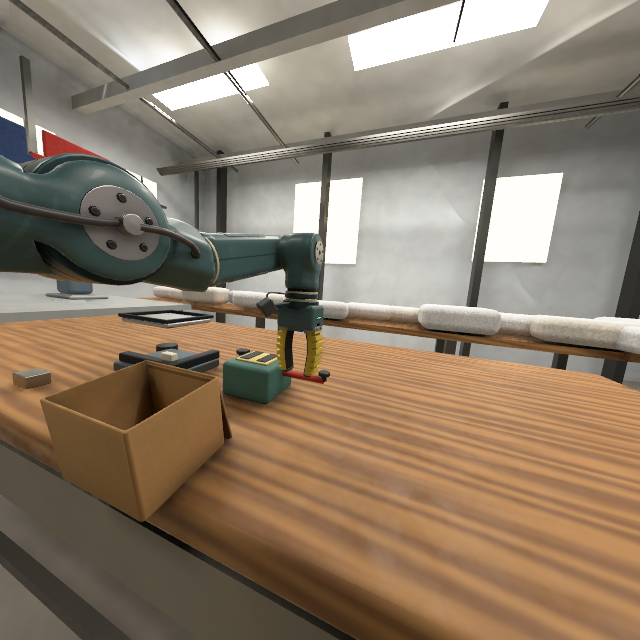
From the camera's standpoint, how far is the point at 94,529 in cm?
35.4

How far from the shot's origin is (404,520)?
0.919 ft

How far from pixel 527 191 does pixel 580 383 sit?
4.215 m

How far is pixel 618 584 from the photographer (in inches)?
9.03

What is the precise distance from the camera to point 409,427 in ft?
1.568

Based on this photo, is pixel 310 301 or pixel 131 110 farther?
pixel 131 110

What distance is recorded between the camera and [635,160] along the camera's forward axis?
3.181 meters

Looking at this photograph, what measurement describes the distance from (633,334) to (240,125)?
224.94 inches

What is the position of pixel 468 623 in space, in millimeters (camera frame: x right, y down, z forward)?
(126, 257, 195)

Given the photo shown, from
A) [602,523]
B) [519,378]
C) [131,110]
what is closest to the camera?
[602,523]

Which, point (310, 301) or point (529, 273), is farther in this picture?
point (529, 273)

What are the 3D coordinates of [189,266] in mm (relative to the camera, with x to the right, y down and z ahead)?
(-136, -56, 240)

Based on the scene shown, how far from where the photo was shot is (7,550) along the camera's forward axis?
2.251 ft

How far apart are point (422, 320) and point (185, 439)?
6.870 ft

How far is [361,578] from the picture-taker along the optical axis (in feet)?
0.725

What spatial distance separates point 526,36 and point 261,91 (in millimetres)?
3253

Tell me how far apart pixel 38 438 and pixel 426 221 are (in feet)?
15.867

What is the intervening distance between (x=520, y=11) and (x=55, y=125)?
5634 mm

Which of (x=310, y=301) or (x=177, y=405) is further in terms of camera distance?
(x=310, y=301)

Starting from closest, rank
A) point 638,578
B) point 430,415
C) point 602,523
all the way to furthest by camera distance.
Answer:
point 638,578, point 602,523, point 430,415

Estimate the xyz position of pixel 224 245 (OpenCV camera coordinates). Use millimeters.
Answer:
(-125, -97, 301)

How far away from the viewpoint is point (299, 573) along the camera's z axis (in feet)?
0.756

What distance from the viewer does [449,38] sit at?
2283 millimetres
